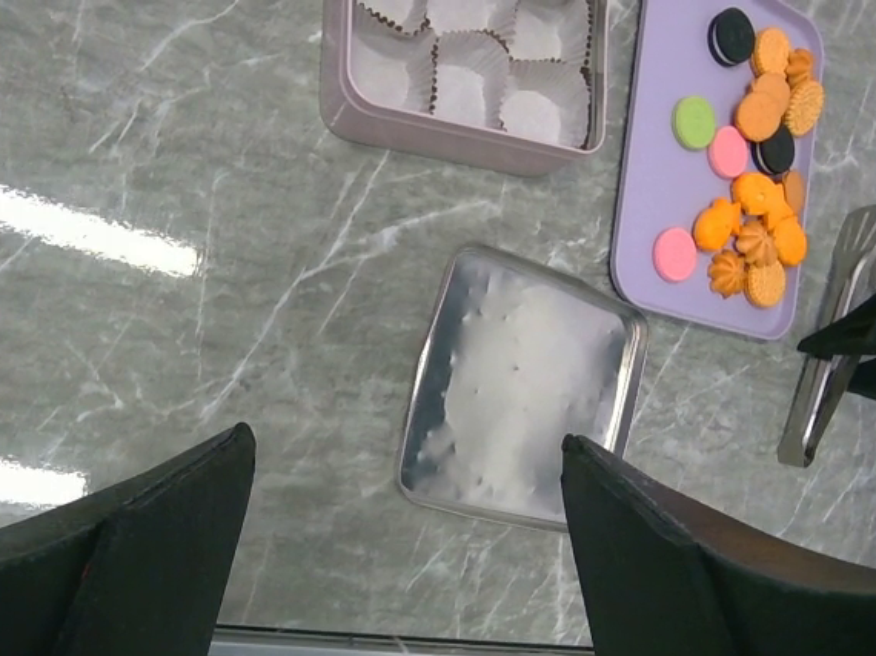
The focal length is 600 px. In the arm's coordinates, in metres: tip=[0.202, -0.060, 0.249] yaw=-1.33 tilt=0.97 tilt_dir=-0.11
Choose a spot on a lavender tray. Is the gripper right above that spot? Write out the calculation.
Lavender tray: at (669, 183)
Spot straight below the gripper: (246, 400)
Offset right in the picture ≈ 0.338 m
Offset up in the picture ≈ 0.180 m
Picture right, in the arm's axes = (cos(yaw), sin(yaw)) = (cos(-1.33), sin(-1.33)) = (0.238, -0.971)
Picture up, in the arm's axes = (-sin(yaw), cos(yaw)) = (0.971, 0.238)
Move = offset right × picture right + offset up × picture up = 0.338 × (0.238, -0.971) + 0.180 × (0.971, 0.238) = (0.255, -0.285) m
Target = tip + move = (0.202, -0.060) + (0.255, -0.285) = (0.457, -0.345) m
Length of the move = √(0.255² + (-0.285)²) = 0.382 m
Lined up (within 0.02 m)? 0.382 ≥ 0.02, so no
